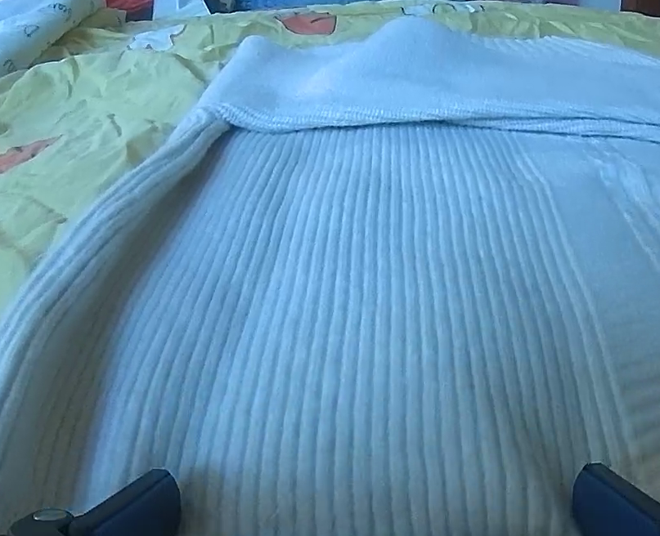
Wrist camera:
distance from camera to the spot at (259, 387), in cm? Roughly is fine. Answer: It's roughly 17 cm from the lens.
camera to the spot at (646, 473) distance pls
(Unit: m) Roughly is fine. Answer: It's about 0.14 m away.
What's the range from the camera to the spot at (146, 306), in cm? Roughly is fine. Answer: Roughly 21 cm from the viewpoint.
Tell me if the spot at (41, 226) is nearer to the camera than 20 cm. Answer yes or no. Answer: no
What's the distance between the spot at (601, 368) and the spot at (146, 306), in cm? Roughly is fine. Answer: That's roughly 15 cm.
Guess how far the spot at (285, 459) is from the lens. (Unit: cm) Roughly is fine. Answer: Its depth is about 15 cm.
